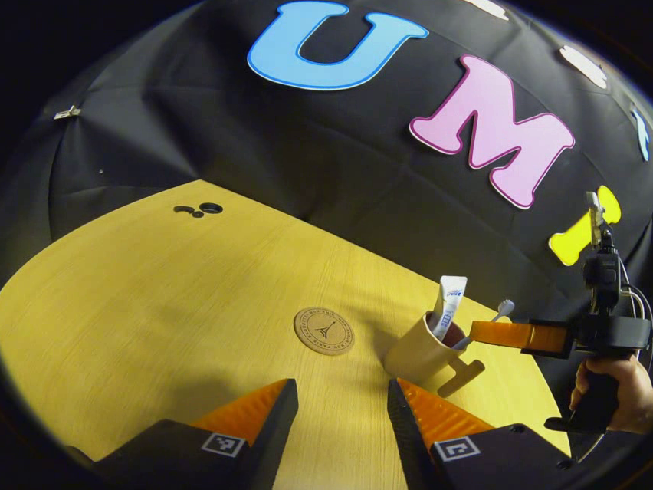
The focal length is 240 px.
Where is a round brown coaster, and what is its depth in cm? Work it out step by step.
Location: (324, 330)
Endpoints: (294, 316), (353, 345)
Size in the image = sqrt((353 - 294)^2 + (345 - 316)^2) = 66 px
True size: about 9.2 cm
Distance from the camera = focal length * true size / size in the image = 240 * 9.2 / 66 = 33.5 cm
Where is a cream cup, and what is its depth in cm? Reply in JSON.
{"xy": [421, 353], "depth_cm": 27.2}
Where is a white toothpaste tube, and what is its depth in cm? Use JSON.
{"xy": [451, 296], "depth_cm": 29.8}
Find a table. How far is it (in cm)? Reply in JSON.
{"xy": [149, 300], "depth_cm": 22.2}
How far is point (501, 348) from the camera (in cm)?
53.5
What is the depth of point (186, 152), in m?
0.459
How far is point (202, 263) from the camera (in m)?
0.321
